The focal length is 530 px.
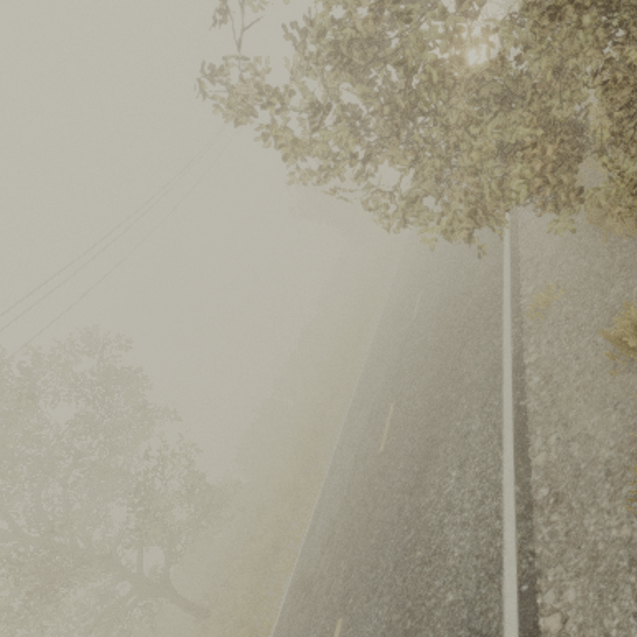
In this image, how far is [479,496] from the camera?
607cm

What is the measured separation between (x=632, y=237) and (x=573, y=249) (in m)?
1.49

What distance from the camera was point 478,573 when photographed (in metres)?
5.19

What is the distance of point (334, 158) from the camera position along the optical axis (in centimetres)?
784

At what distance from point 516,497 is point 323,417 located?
1414cm

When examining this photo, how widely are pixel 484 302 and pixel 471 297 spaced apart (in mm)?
874

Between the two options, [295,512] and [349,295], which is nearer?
[295,512]

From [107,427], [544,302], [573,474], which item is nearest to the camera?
[573,474]

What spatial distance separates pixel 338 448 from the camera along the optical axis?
14.1 meters

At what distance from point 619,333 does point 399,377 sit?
7217 millimetres

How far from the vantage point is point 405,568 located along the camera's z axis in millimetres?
6580

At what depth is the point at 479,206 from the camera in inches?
260

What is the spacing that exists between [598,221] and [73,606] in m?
15.2

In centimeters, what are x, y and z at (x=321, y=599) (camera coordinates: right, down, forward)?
(6, 486, 863)

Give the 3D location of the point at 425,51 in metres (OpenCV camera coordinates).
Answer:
(1.13, -2.66, 5.63)

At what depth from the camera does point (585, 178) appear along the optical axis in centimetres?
938

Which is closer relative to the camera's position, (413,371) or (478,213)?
(478,213)

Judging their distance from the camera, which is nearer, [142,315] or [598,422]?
[598,422]

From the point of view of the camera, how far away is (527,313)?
7.94 metres

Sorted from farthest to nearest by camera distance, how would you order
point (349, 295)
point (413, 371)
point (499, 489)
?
point (349, 295) > point (413, 371) > point (499, 489)
